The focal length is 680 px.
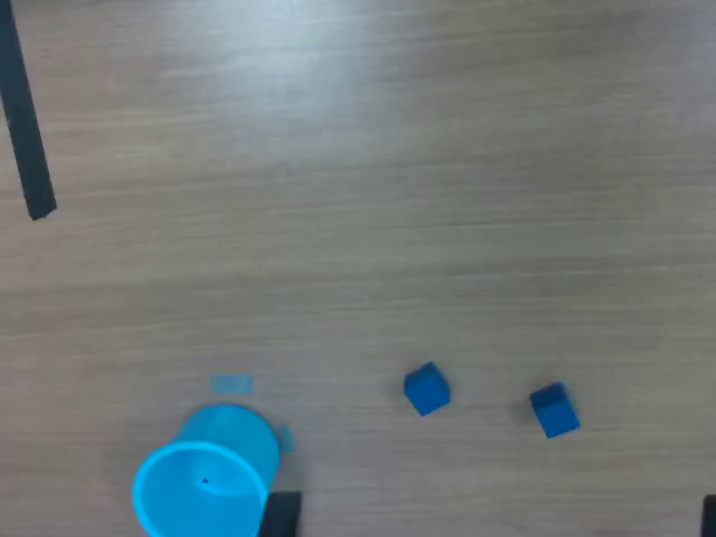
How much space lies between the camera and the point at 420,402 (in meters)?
0.500

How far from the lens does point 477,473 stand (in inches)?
21.36

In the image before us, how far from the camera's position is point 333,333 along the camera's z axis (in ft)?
1.704

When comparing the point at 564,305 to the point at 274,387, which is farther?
the point at 274,387

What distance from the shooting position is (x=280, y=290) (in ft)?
1.684

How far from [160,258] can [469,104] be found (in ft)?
0.825

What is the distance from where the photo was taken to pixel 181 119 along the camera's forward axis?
482mm

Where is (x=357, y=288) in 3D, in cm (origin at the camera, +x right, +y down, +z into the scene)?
(0.0, 1.3, 50.6)

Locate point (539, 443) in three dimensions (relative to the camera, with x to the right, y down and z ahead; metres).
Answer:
(0.141, 0.133, 0.529)

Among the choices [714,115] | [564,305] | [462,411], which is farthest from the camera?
[462,411]

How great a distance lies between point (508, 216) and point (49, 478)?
1.432ft

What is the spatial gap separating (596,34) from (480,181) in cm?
11.7

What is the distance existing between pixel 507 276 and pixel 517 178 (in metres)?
0.071

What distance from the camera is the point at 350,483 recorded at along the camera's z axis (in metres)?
0.557

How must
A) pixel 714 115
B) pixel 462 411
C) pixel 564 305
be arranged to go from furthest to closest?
pixel 462 411 > pixel 564 305 > pixel 714 115

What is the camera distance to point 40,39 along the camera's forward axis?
47.6 cm

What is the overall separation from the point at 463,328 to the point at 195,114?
0.247 metres

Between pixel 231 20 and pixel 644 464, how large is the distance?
44.2 centimetres

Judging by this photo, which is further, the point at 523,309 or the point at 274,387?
the point at 274,387

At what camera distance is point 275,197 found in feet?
1.615

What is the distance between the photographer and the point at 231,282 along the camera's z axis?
1.691 ft

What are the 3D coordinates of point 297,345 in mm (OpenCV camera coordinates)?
(-46, 57, 525)

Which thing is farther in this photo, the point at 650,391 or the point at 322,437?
the point at 322,437
